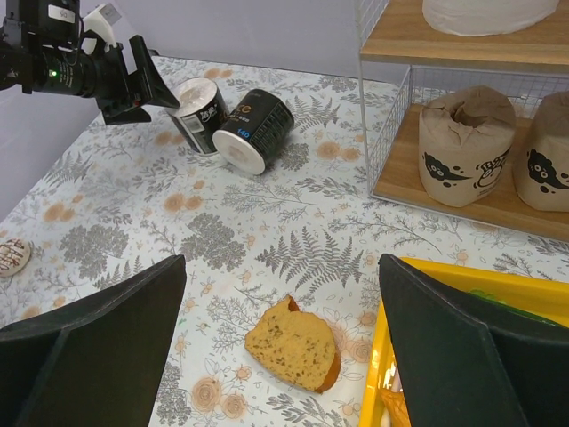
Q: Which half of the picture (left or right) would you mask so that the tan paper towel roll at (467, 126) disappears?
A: right
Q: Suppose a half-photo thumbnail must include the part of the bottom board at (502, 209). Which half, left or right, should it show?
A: right
